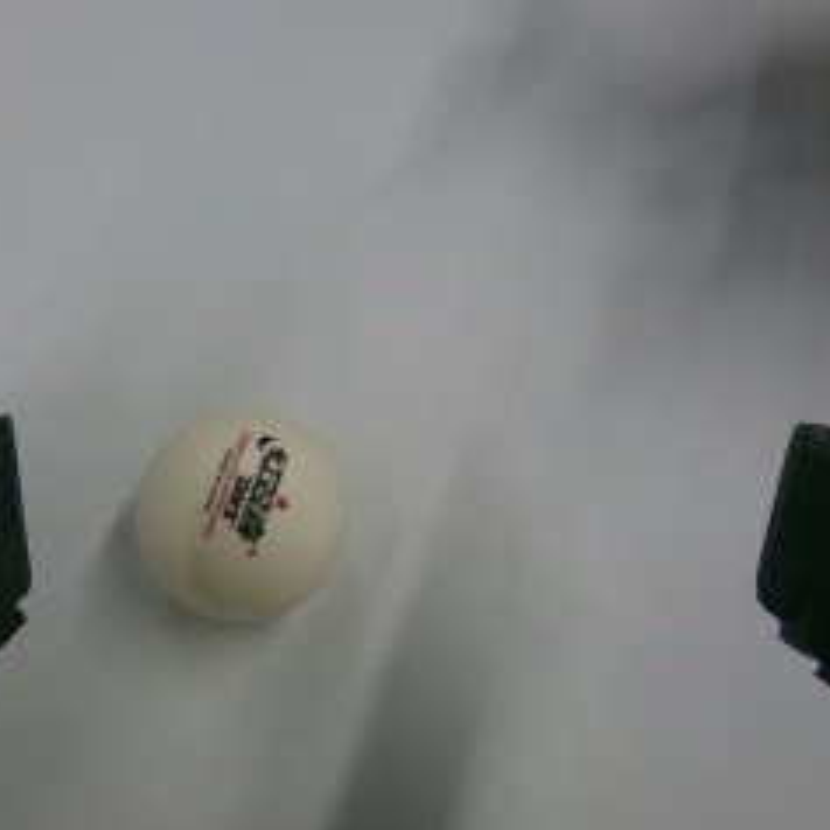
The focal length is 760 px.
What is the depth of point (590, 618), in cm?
16.2
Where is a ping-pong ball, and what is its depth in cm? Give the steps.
Pixel: (243, 495)
Opposite edges: (134, 516), (344, 516)
Apparent span = 344 - 134 = 210 px
Real span ~ 3.7 cm
Depth = focal length * real span / apparent span = 760 * 3.7 / 210 = 13.4 cm
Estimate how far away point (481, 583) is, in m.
0.164
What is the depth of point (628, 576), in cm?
16.7
